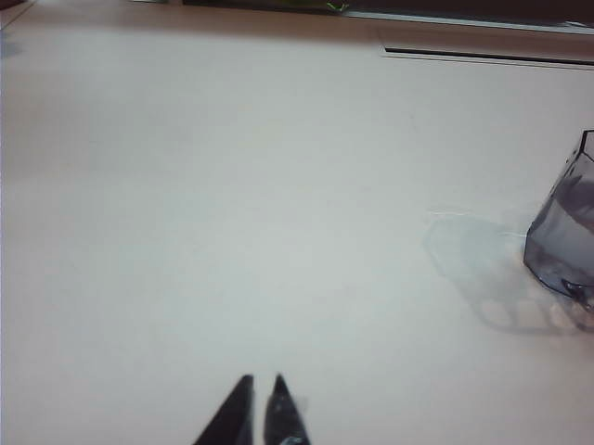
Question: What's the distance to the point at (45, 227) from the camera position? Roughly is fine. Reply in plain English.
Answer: I'd say 32 centimetres.

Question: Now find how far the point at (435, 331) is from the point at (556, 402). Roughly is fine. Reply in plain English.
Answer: Just about 8 centimetres.

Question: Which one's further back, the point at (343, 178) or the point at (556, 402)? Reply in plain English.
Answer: The point at (343, 178), I'd say.

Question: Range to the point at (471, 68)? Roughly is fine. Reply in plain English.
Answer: It's about 60 centimetres away.

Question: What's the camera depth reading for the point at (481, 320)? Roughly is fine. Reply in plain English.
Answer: It's roughly 29 centimetres from the lens.

